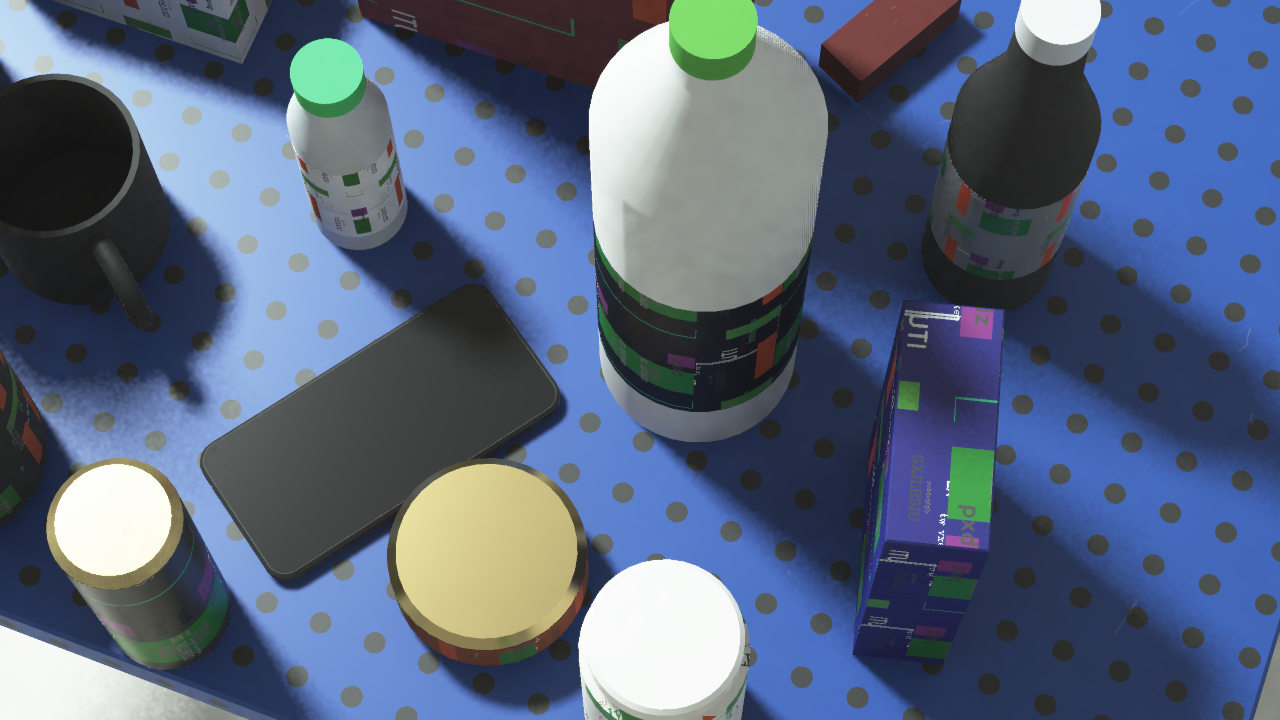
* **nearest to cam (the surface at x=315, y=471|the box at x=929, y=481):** the box at x=929, y=481
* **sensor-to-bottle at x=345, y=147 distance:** 110.8 cm
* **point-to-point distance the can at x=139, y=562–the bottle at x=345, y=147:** 20.5 cm
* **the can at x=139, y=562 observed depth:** 101.0 cm
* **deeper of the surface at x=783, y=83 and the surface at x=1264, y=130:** the surface at x=1264, y=130
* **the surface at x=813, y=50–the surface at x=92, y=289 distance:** 35.1 cm
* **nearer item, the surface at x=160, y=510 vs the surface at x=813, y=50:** the surface at x=160, y=510
